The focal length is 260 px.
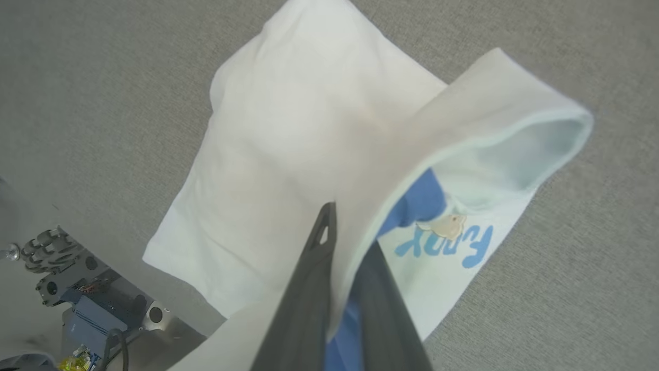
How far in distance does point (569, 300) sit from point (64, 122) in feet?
1.33

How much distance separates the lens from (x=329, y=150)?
175 mm

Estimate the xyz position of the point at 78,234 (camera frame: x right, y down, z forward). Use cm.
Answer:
(-23.3, 4.6, 23.6)

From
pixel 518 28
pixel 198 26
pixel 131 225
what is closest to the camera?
pixel 518 28

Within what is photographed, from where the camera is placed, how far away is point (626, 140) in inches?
6.17

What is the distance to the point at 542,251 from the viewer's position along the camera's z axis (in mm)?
163

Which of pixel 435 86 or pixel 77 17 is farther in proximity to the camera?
pixel 77 17

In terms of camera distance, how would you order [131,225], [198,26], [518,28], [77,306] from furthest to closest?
[77,306] > [131,225] > [198,26] > [518,28]

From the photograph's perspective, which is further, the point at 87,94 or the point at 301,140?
the point at 87,94

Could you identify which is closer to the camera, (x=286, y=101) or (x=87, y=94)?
(x=286, y=101)

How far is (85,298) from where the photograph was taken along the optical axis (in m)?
0.52

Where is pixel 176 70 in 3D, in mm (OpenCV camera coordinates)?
(-112, -84, 189)

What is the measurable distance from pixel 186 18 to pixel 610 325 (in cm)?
36.1

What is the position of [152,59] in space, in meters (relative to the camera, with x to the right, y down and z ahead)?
(-0.131, -0.094, 0.191)

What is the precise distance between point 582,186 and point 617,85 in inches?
2.76

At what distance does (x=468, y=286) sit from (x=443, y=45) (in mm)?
159

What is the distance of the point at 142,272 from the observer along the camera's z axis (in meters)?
0.23

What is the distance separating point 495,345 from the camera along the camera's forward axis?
171 mm

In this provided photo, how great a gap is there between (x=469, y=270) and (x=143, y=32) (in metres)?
0.29

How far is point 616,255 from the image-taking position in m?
0.16

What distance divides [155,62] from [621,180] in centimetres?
32.9

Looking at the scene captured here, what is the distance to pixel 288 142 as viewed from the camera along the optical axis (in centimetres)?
17.7

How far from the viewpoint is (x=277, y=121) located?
0.17 metres
